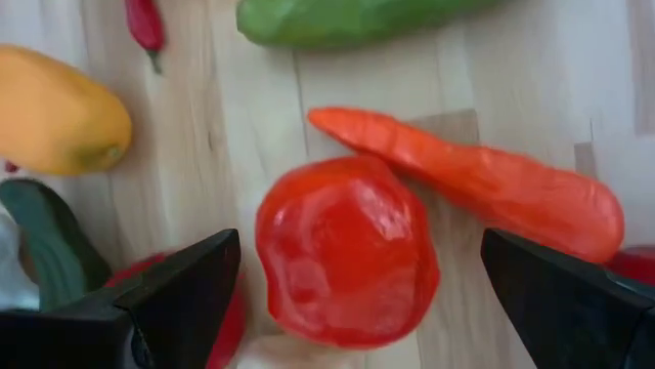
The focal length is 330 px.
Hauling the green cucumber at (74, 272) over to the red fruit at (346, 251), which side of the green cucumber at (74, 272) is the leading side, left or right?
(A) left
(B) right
B
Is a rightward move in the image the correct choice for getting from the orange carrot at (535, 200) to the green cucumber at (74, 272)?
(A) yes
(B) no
B
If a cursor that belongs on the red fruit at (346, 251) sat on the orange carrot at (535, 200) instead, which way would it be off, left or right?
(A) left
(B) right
B
